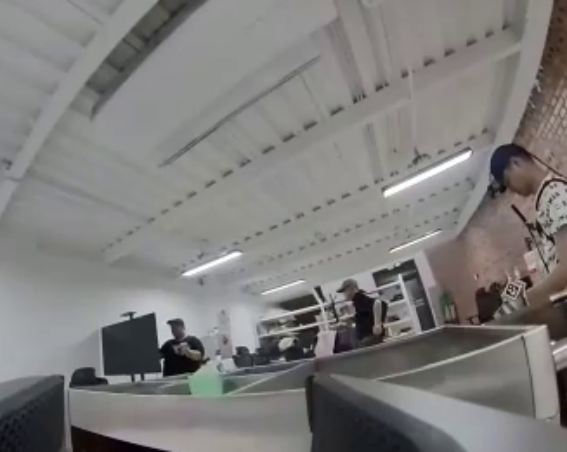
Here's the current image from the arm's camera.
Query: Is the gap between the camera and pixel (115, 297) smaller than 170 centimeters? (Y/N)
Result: N.
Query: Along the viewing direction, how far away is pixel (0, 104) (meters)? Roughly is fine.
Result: About 1.08 meters.
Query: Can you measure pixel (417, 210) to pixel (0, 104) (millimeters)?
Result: About 6331 millimeters.
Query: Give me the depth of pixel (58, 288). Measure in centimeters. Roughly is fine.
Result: About 259 centimeters.
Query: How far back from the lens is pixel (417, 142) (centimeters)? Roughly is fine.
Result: About 347 centimeters.
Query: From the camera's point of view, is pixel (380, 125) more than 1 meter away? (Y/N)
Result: Y.
